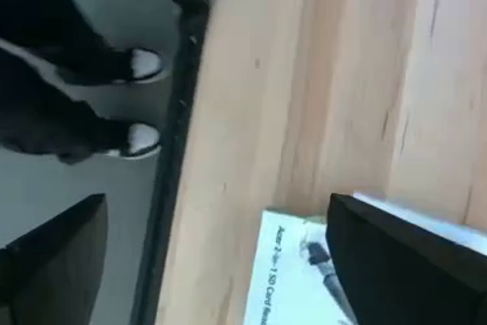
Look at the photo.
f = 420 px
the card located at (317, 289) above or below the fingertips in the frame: below
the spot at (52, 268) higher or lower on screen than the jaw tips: lower
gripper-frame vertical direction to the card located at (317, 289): down
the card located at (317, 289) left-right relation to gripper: right
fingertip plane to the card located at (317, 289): 12.4 centimetres
